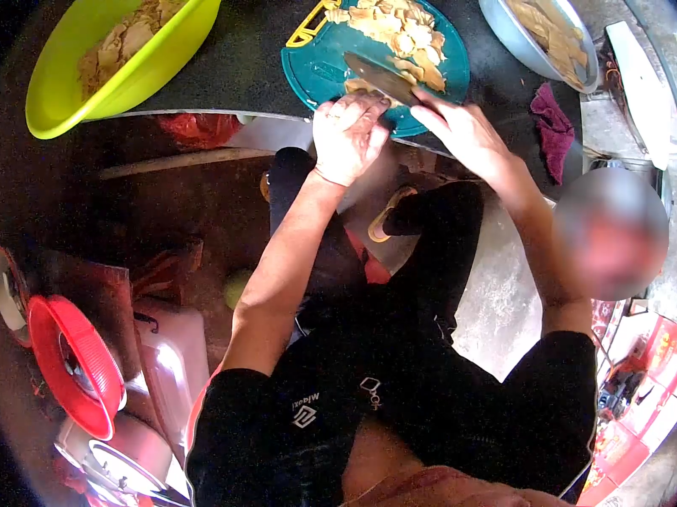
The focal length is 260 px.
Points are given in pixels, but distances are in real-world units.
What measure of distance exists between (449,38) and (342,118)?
10.10 inches

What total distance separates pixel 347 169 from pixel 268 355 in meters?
0.251

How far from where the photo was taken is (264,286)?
0.325m

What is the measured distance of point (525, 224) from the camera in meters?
0.249

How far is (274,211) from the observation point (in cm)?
52.8

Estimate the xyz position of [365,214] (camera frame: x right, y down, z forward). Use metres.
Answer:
(0.108, -0.156, 1.022)

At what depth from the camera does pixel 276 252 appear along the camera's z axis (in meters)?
0.337

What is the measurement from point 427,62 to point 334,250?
42.6 centimetres

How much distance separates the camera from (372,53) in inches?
11.38

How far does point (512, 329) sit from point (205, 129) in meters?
1.754

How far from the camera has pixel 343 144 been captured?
0.993 ft

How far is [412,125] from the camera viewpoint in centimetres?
32.3

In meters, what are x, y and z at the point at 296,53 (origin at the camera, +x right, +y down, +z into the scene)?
(-0.064, -0.277, 0.279)

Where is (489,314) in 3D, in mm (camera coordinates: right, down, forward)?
(814, 338, 1218)

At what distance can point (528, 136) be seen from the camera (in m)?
0.354

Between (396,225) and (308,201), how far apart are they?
0.637 metres

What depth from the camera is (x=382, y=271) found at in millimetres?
628

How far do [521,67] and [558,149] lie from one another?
0.182 meters
